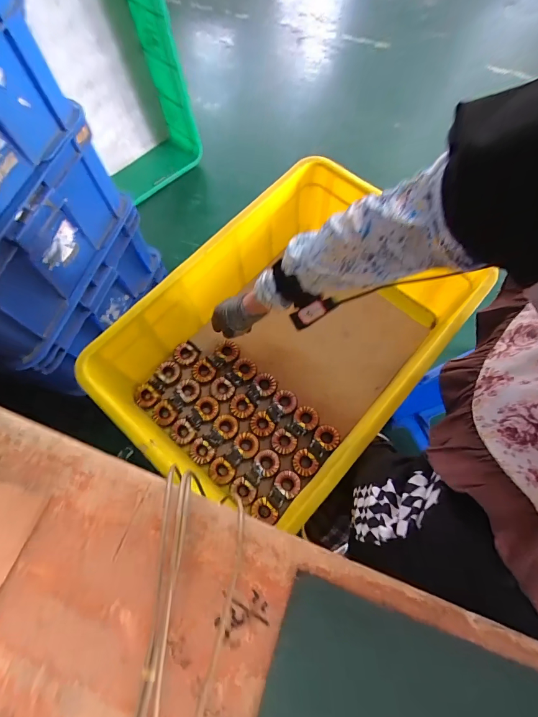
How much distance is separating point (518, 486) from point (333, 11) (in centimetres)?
178.0

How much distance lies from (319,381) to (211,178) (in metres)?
1.014

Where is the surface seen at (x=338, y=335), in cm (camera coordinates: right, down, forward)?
(13.9, -4.6, 70.7)

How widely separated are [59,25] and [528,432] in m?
1.397

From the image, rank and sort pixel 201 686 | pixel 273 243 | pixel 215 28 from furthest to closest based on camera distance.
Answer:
pixel 215 28 > pixel 273 243 > pixel 201 686

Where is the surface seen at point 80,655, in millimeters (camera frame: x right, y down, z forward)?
(-109, 171, 205)

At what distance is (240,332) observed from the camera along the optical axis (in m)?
0.575

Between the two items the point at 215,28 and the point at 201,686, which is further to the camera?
the point at 215,28

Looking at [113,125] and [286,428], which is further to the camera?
[113,125]

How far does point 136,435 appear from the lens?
510 millimetres

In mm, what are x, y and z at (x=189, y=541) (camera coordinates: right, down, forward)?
(-51, 116, 226)

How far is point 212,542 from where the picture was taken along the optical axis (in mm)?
225

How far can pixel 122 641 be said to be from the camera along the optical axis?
8.14 inches

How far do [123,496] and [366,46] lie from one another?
175.0cm

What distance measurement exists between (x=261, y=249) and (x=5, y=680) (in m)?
0.728

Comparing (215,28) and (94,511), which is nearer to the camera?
(94,511)

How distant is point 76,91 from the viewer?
113.2 cm

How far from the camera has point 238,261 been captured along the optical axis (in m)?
0.715

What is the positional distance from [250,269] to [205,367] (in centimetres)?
23.4

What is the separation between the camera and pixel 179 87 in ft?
3.522

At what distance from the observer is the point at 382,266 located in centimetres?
40.5

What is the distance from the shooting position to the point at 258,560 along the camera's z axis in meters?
0.220

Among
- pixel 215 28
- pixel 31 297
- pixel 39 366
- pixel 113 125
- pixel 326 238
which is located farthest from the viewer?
pixel 215 28
